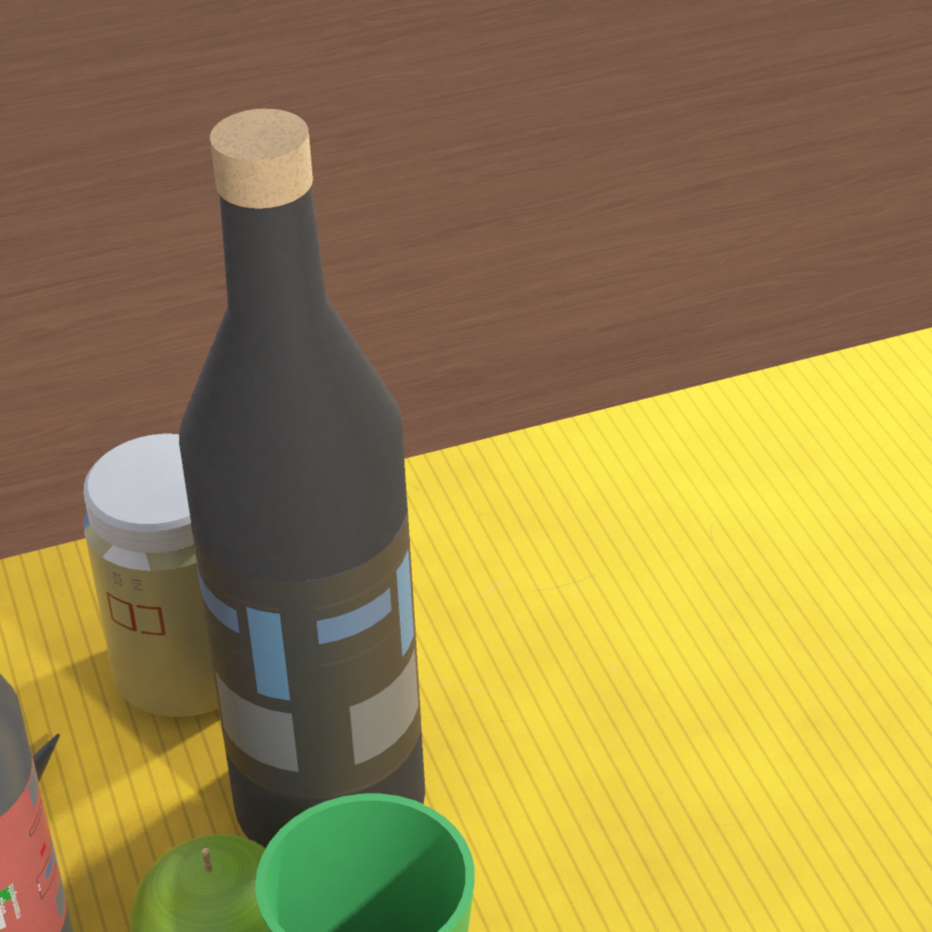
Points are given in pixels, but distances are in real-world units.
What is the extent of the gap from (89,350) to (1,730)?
151.2 cm

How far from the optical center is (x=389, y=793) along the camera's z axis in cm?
80.0

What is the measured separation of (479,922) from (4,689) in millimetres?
211

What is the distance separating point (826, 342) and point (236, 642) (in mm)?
1464

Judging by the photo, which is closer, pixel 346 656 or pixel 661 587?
pixel 346 656

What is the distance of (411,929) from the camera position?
2.436ft

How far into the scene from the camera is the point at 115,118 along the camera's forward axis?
250.6cm

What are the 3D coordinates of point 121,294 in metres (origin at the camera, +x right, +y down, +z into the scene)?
(-0.361, -0.179, 2.230)

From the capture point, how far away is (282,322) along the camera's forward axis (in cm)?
67.4

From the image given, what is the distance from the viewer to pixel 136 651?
847 mm

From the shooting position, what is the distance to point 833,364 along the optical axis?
1044mm

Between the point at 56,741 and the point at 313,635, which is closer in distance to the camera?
the point at 313,635

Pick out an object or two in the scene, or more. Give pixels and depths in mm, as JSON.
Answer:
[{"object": "bottle", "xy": [297, 510], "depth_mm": 696}]

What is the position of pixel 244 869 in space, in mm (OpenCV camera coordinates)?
(-77, 141, 743)

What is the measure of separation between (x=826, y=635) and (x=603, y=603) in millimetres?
96

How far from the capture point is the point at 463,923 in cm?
68.0

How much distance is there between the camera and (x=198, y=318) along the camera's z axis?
2.194 metres

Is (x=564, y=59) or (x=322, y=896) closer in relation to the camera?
(x=322, y=896)
